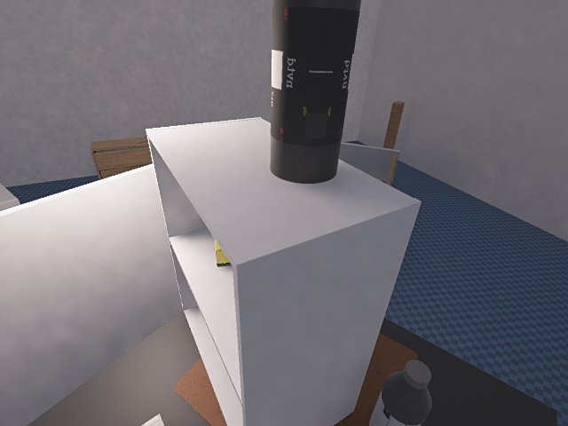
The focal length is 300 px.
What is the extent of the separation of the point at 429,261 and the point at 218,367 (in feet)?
6.736

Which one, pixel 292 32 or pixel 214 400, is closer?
pixel 292 32

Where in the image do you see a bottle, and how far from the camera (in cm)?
[404,398], 37.6 cm

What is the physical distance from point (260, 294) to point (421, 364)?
0.280m

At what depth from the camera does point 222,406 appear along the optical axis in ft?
1.585

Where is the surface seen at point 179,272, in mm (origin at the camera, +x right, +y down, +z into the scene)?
(-206, 116, 587)

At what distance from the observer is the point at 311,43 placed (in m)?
0.241

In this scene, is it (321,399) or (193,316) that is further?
(193,316)

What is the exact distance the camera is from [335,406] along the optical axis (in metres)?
0.436

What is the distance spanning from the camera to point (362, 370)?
42.1 centimetres

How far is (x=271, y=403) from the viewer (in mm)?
321

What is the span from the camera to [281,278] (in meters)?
0.229

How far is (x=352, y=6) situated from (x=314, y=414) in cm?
46.9

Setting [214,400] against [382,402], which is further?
[214,400]

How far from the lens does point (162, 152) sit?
36.7 cm

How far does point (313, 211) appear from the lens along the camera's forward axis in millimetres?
261

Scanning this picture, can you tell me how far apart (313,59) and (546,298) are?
247.0 centimetres

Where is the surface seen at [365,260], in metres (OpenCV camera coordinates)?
(0.077, 0.045, 0.281)
